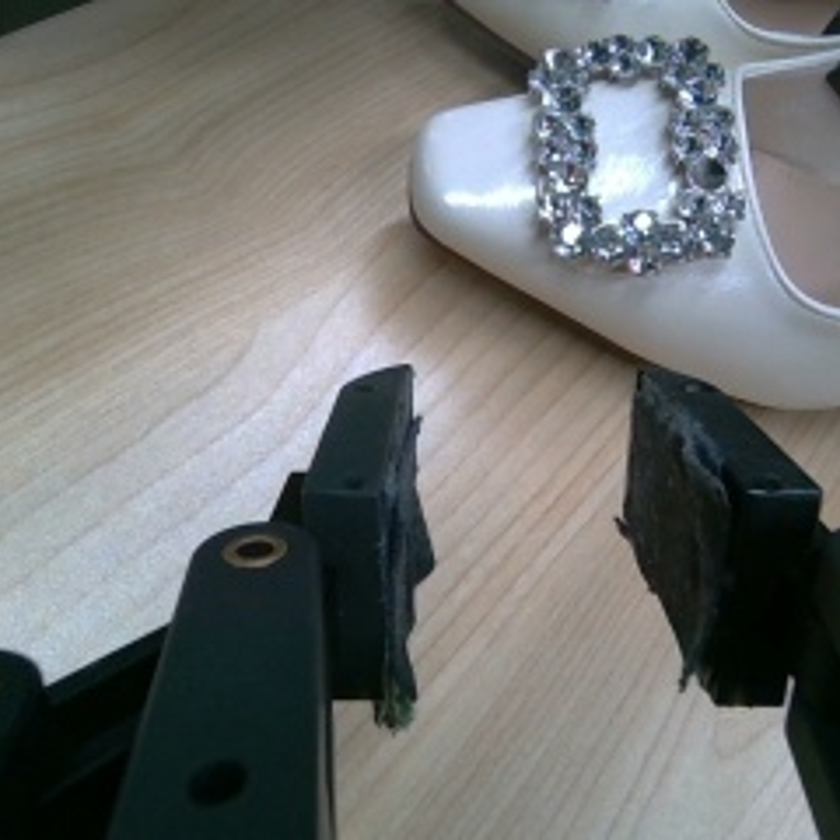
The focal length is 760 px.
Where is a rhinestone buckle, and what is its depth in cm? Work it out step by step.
Location: (645, 239)
Edge pixels: (536, 167), (737, 142)
Apparent size = sqrt((737 - 536)^2 + (167 - 142)^2) = 203 px
Real size ≈ 4.1 cm
Depth = focal length * real size / apparent size = 760 * 4.1 / 203 = 15.3 cm
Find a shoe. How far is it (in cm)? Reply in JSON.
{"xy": [799, 33], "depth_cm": 19.3}
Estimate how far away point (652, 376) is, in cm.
10.5
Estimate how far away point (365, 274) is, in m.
0.18
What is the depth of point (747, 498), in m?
0.07
